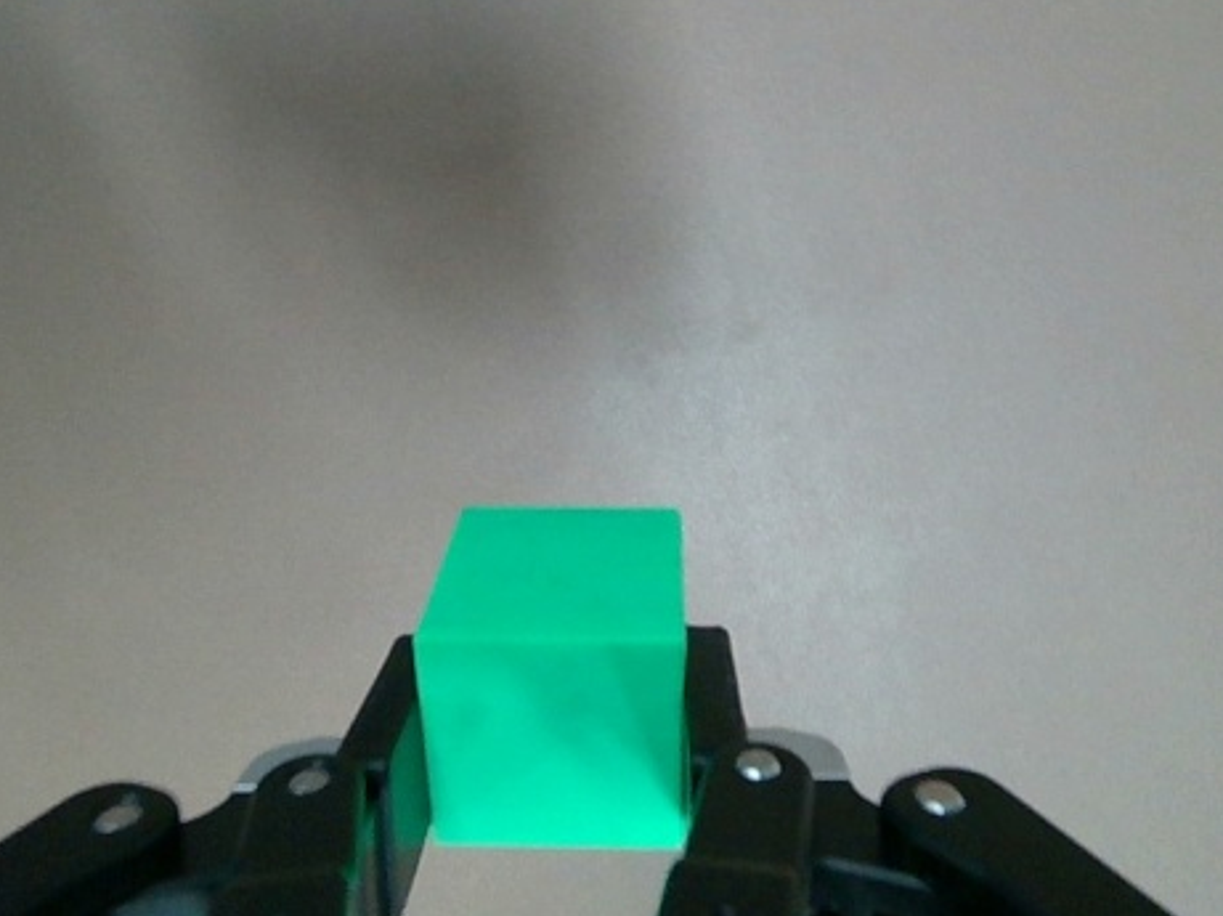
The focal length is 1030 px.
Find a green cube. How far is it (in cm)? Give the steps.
Pixel: (553, 630)
Opposite edges: (550, 511), (550, 845)
Apparent span = 845 − 511 = 334 px
Actual span ≈ 4.6 cm
Depth = focal length × actual span ÷ apparent span = 1030 × 4.6 ÷ 334 = 14.2 cm
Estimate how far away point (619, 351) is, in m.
0.323
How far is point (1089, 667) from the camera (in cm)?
33.6
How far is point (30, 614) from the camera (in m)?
0.332
